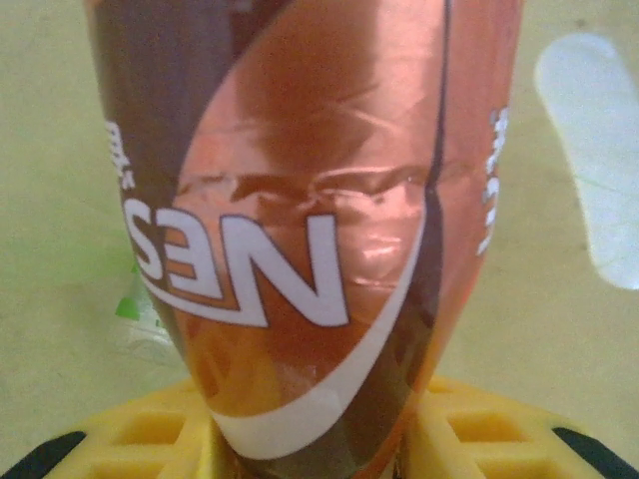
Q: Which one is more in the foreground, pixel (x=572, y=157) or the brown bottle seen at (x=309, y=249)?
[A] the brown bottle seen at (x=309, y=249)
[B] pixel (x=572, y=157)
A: [A]
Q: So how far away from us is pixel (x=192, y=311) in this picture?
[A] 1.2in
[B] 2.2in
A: [B]
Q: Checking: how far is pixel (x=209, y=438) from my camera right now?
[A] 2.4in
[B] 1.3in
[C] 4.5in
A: [A]
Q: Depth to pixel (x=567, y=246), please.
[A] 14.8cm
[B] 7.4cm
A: [A]
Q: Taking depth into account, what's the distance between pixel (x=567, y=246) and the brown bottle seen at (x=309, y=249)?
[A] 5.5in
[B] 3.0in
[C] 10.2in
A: [A]
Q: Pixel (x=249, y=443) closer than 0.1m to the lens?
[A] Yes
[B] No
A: [A]
